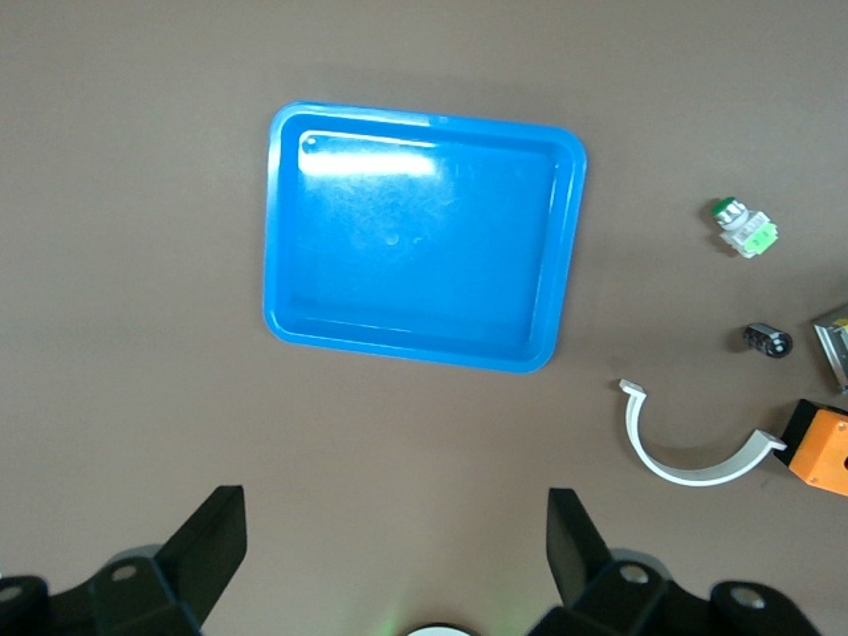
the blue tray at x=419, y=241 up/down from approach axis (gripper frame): up 12 centimeters
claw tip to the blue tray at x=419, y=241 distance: 44 centimeters
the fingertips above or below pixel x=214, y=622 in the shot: above
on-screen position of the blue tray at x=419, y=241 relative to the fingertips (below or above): above
